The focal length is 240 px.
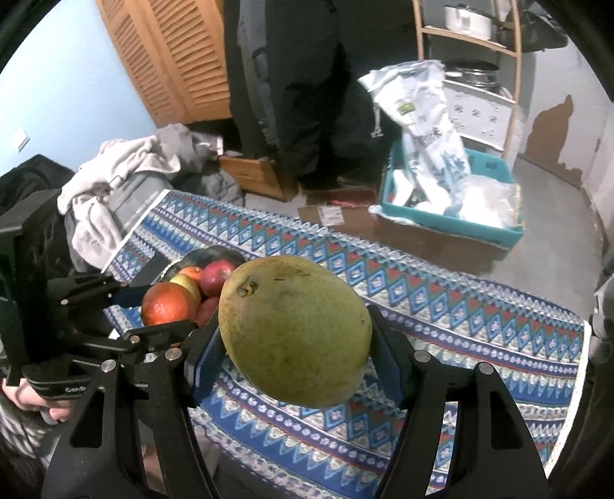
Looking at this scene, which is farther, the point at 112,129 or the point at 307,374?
the point at 112,129

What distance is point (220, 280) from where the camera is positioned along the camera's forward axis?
0.372 meters

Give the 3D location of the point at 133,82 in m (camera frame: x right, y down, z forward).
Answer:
(-0.846, -0.857, 0.775)

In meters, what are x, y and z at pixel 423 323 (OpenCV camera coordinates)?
(0.188, 0.111, 0.304)

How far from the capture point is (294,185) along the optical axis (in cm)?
100.8

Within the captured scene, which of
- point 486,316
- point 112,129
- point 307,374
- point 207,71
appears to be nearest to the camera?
point 307,374

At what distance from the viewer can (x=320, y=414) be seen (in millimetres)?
263

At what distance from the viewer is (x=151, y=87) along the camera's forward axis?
0.763 m

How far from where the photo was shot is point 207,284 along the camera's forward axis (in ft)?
1.219

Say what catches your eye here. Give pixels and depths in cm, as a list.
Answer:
- green mango [296,332]: 7.2 cm

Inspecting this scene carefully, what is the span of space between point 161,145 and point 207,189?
12.55 inches

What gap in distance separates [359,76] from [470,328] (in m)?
0.538

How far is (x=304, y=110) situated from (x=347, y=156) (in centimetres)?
19.2

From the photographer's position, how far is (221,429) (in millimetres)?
248

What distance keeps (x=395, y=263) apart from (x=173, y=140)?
0.889 m

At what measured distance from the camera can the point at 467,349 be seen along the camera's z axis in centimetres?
26.0

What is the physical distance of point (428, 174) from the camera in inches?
18.15

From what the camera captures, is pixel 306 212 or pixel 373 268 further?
pixel 306 212
